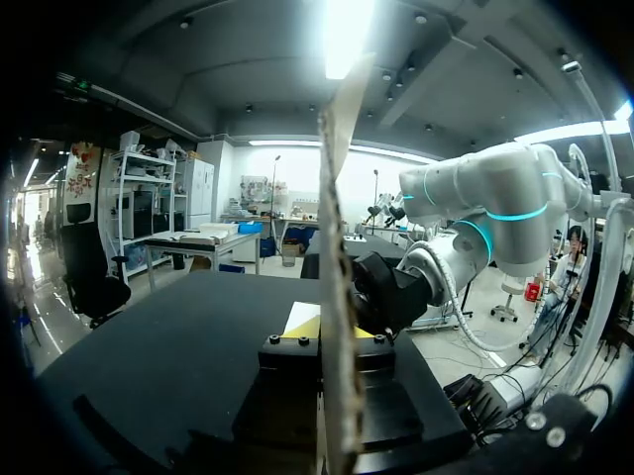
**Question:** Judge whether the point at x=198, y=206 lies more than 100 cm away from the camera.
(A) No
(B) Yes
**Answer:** (B) Yes

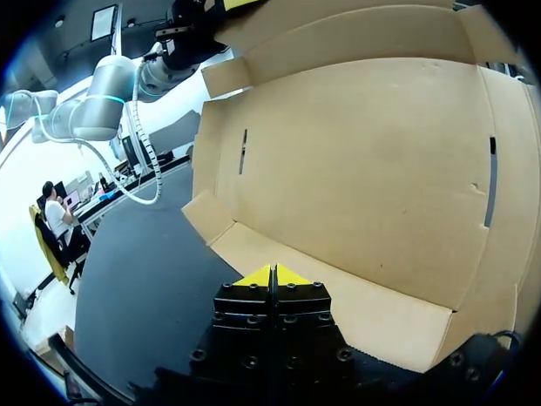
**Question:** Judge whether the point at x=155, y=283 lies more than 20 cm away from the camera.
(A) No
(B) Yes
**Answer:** (A) No

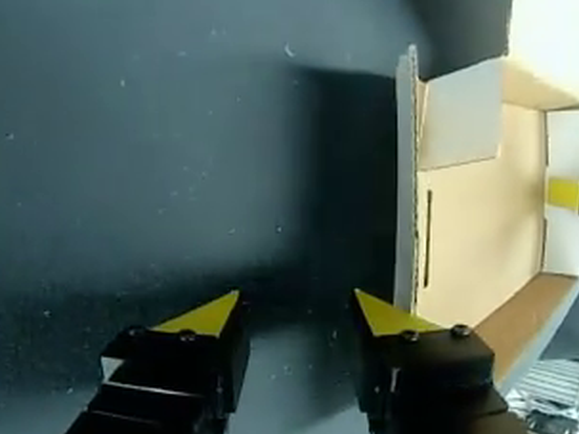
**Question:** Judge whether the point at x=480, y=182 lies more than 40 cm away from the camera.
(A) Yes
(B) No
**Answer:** (B) No

